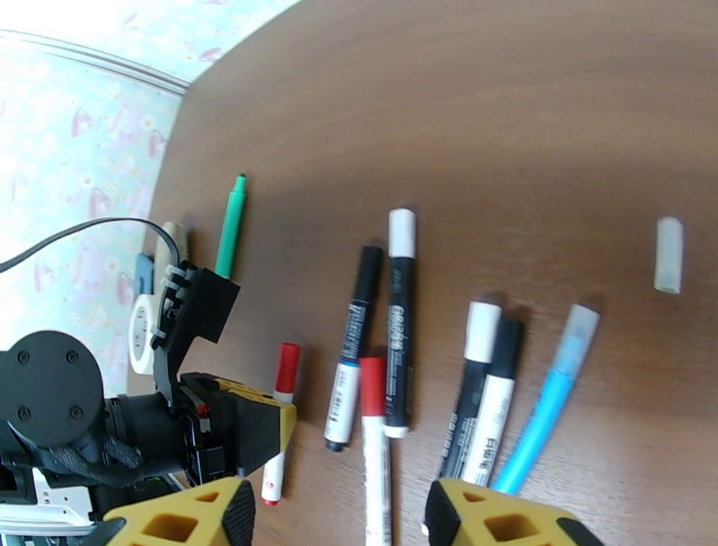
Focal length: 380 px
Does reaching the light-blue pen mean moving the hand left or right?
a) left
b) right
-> b
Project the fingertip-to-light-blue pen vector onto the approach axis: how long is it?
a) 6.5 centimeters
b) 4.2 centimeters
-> a
